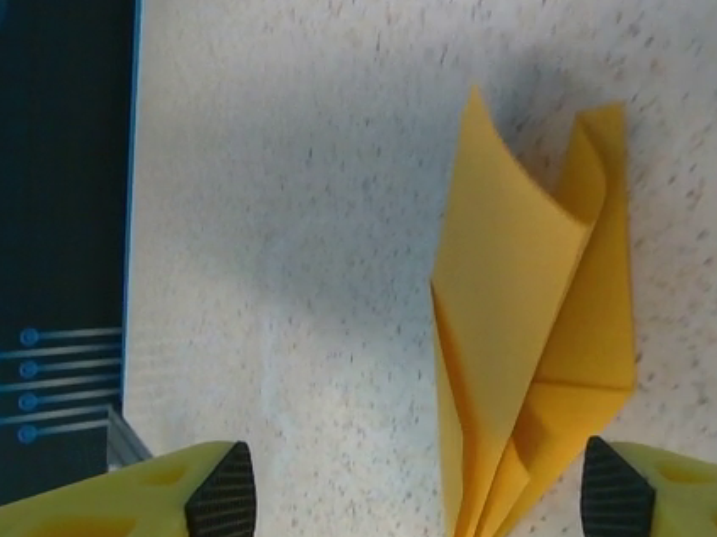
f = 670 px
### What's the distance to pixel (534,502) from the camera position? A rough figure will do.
Somewhere near 256 mm.

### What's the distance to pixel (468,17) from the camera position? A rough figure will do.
Somewhere near 280 mm.

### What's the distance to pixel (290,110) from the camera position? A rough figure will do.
Somewhere near 422 mm.

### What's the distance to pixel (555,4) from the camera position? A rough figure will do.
Somewhere near 240 mm.

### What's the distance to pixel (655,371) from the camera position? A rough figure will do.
Somewhere near 211 mm.

